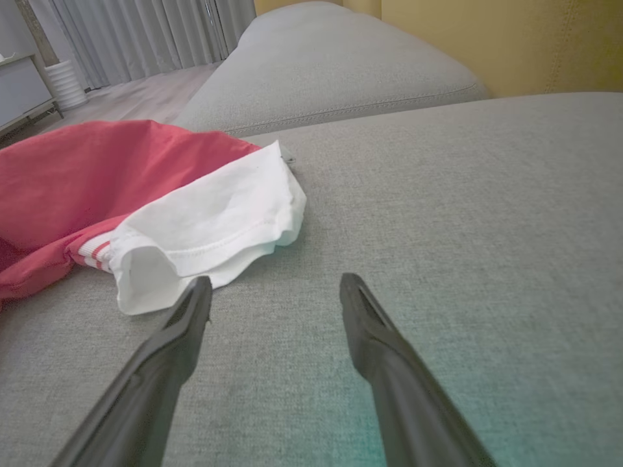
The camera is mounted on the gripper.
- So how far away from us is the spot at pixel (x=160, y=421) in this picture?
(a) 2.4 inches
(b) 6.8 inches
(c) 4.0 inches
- a
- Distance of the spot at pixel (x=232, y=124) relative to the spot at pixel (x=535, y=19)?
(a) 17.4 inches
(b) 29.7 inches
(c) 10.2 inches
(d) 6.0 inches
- a
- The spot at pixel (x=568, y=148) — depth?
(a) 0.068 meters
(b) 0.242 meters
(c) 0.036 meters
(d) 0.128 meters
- b
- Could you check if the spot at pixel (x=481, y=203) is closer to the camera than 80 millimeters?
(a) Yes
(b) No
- b
